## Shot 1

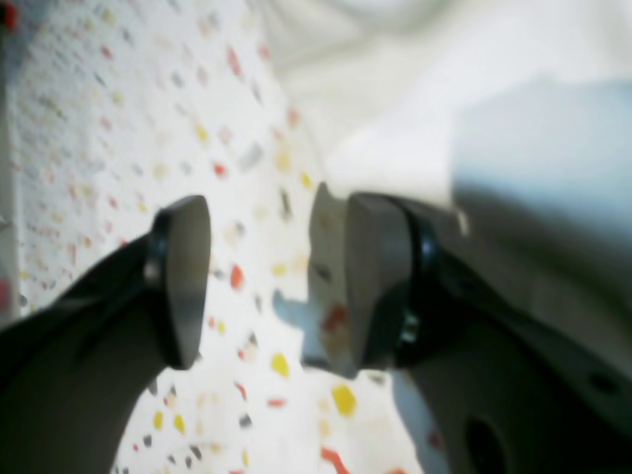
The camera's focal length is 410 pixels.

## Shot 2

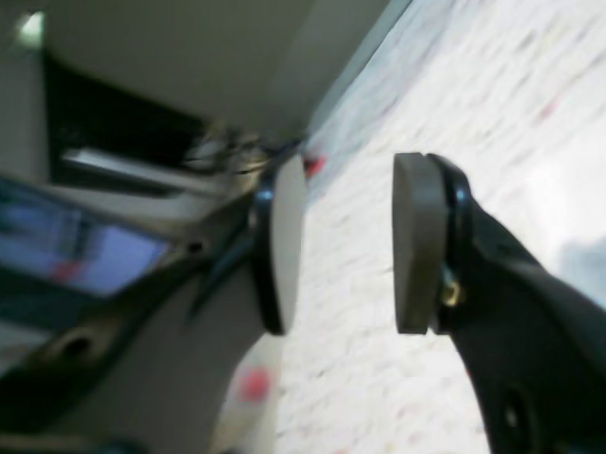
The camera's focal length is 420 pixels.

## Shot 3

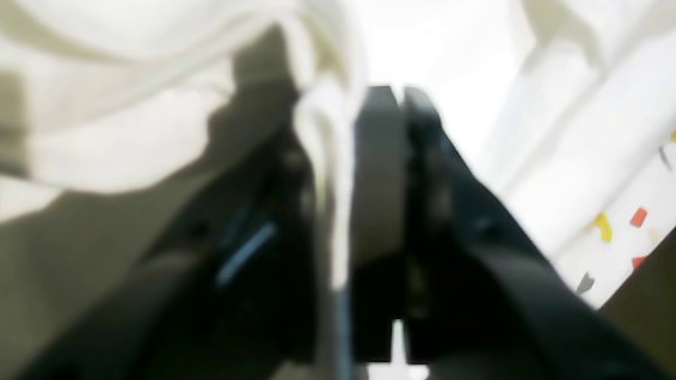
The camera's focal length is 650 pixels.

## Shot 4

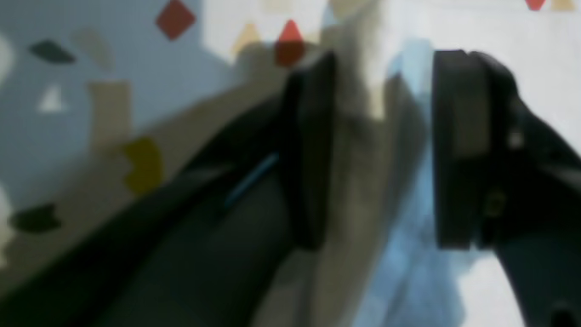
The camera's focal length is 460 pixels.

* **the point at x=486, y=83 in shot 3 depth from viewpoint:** 21.8 centimetres
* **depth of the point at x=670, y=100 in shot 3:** 25.3 centimetres
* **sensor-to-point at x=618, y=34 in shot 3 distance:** 22.9 centimetres
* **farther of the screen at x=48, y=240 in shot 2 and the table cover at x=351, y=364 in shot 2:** the screen
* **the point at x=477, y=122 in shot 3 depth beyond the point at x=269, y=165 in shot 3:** 11.2 centimetres
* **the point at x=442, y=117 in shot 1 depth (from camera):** 14.4 centimetres
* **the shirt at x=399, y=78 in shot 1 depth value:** 15.6 centimetres
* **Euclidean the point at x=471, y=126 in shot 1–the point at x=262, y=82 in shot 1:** 11.0 centimetres
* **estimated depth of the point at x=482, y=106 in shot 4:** 8.0 centimetres
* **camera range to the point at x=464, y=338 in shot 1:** 7.6 centimetres
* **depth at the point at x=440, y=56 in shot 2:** 45.9 centimetres
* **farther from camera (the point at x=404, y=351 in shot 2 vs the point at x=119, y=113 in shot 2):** the point at x=119, y=113 in shot 2
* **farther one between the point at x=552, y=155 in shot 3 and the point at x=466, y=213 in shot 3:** the point at x=552, y=155 in shot 3
